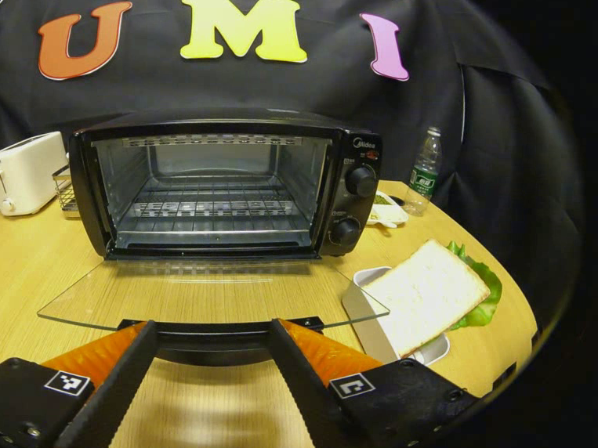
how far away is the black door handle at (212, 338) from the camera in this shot 0.127 meters
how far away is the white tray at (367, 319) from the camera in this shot 0.221 meters
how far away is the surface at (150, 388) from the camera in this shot 0.134 meters
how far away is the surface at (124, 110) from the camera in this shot 0.443 meters
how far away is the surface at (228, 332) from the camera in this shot 0.131 meters
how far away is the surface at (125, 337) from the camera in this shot 0.094 meters
